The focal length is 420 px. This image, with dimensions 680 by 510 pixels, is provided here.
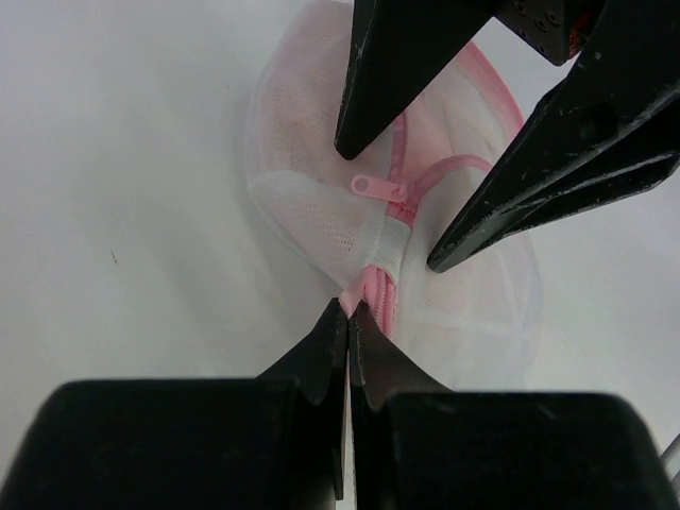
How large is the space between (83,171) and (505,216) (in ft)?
0.704

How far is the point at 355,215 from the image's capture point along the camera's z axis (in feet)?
0.510

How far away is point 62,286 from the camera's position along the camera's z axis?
7.96 inches

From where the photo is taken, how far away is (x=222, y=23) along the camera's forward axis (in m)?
0.276

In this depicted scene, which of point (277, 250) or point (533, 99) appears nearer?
point (277, 250)

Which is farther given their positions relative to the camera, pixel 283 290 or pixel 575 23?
pixel 283 290

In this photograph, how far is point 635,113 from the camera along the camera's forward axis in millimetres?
80

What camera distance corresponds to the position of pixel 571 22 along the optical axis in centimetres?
12.3

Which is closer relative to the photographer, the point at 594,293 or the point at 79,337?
the point at 79,337

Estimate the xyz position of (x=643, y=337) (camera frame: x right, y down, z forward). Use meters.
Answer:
(0.224, 0.061, 0.308)

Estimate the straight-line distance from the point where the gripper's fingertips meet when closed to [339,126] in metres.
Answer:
0.073

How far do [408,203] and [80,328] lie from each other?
16.7 centimetres

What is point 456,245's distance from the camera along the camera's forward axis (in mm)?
138

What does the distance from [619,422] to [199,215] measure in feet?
0.752

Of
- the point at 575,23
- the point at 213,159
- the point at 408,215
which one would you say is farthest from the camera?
the point at 213,159

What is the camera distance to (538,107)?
100 millimetres

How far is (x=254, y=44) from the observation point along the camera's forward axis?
27.9 centimetres

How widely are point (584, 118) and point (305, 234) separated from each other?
10.1 cm

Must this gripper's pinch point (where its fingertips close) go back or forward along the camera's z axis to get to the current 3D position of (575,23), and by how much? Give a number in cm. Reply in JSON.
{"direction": "back", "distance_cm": 2.5}

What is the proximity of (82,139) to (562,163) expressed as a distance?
23.8cm

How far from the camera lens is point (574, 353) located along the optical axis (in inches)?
11.21

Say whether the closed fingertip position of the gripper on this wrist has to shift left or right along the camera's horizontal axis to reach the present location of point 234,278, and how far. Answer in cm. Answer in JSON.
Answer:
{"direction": "left", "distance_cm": 6.2}

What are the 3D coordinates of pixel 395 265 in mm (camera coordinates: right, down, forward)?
(17, 3, 142)

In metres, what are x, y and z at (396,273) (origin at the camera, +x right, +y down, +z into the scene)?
(0.017, 0.006, 0.142)

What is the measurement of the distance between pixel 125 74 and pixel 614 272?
368 millimetres

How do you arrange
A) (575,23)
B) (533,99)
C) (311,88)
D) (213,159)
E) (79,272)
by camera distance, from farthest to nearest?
1. (533,99)
2. (213,159)
3. (79,272)
4. (311,88)
5. (575,23)

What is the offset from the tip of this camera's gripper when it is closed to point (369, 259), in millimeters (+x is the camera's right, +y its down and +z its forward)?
(7, -18, -9)
